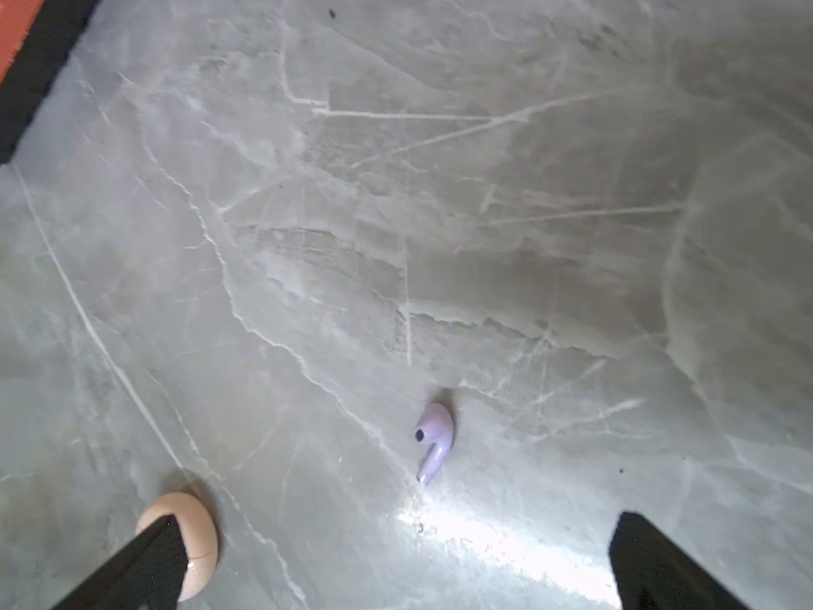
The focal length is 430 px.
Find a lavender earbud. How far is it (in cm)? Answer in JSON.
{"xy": [437, 432], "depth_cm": 16.4}
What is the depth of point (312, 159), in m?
0.20
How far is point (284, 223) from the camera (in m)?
0.21
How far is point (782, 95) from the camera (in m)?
0.13
